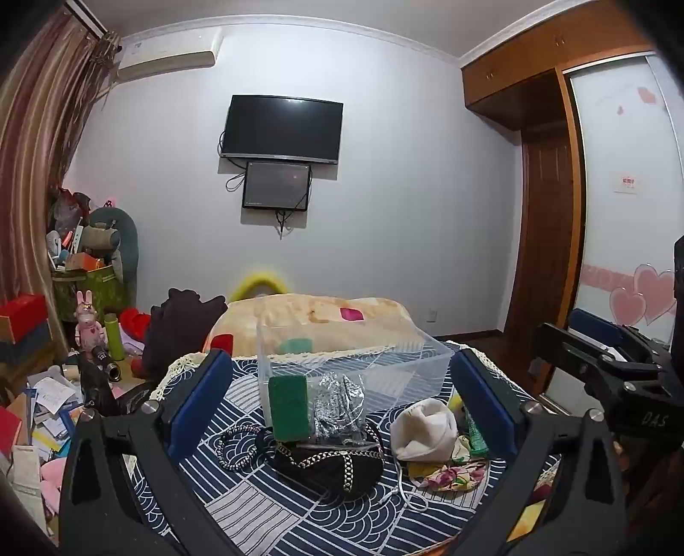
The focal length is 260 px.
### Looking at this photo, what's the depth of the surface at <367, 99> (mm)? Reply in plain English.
From the viewpoint of this photo, the surface at <367, 99> is 1538 mm away.

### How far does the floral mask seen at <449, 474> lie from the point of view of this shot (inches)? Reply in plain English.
Relative to the camera, the floral mask seen at <449, 474> sits at a depth of 7.1 in.

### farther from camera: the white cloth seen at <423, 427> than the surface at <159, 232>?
No.

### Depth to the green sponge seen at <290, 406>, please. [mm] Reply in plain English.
The camera sees the green sponge seen at <290, 406> at a depth of 214 mm.

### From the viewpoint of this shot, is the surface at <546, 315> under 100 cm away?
No.

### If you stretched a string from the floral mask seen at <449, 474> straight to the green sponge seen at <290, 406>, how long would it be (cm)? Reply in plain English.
The actual distance between the floral mask seen at <449, 474> and the green sponge seen at <290, 406> is close to 16.7 cm.

